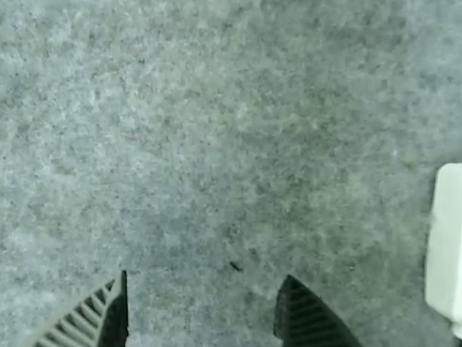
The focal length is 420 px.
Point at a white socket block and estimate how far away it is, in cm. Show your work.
Position in the image: (452, 242)
Edges: (450, 164), (450, 319)
Span in pixels = 319 - 164 = 155 px
Physical span ≈ 5.0 cm
Depth = focal length · physical span / span in pixels = 420 · 5.0 / 155 = 13.5 cm
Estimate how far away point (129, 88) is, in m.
0.145
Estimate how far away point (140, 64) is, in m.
0.145
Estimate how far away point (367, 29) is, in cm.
14.6
